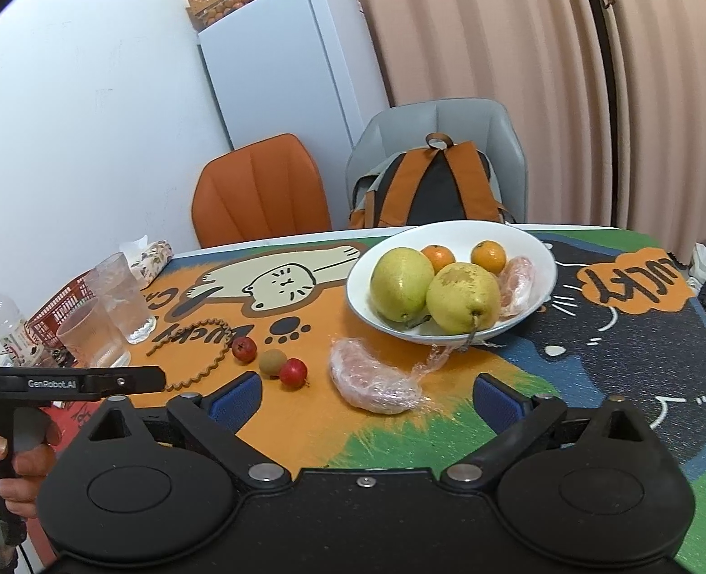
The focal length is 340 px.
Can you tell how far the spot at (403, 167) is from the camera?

That's 75.2 cm.

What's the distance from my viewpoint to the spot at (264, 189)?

The depth is 111.7 cm.

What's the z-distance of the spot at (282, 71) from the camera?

It's roughly 96.4 cm from the lens.

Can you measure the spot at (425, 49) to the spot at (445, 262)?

I'd say 130.8 cm.

